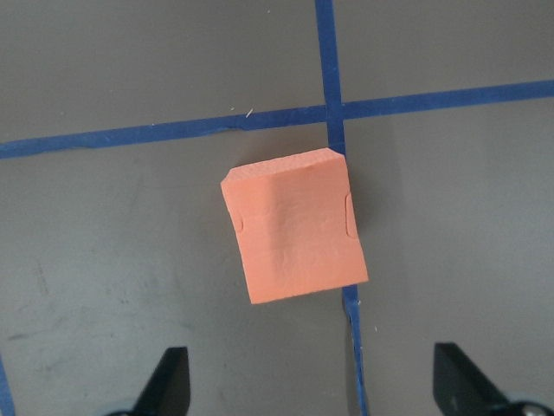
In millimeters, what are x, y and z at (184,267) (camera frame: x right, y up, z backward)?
(-59, -37, -256)

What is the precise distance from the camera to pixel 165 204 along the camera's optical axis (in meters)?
0.247

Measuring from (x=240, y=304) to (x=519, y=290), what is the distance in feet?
0.605

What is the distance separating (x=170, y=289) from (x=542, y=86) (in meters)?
0.259

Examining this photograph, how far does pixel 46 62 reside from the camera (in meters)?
0.228

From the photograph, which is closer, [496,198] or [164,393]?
[164,393]

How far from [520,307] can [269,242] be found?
0.187m

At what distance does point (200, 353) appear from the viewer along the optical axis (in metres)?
0.268

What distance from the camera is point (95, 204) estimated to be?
24.6 centimetres

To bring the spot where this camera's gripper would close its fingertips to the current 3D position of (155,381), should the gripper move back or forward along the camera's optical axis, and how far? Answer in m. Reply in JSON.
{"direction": "back", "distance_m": 0.041}

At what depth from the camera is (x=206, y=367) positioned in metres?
0.271

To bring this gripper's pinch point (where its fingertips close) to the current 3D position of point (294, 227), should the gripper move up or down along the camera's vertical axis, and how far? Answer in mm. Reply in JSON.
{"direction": "up", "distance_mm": 49}

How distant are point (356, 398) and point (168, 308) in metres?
0.143

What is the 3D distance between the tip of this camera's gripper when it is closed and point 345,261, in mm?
53

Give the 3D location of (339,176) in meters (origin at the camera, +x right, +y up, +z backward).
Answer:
(0.029, 0.016, -0.190)

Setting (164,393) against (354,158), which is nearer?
(164,393)

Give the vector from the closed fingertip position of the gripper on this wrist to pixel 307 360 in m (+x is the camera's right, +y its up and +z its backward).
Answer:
(0.008, -0.044, -0.111)

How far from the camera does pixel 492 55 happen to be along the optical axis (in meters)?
0.234

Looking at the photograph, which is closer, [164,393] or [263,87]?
[164,393]

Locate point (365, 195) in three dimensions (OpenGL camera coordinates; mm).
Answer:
(54, 9, -249)

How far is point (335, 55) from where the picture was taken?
0.759 feet

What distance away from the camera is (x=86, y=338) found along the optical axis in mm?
264

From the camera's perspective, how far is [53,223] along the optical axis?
0.247m

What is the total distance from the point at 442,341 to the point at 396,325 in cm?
3.4

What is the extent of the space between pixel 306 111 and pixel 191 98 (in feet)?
0.222
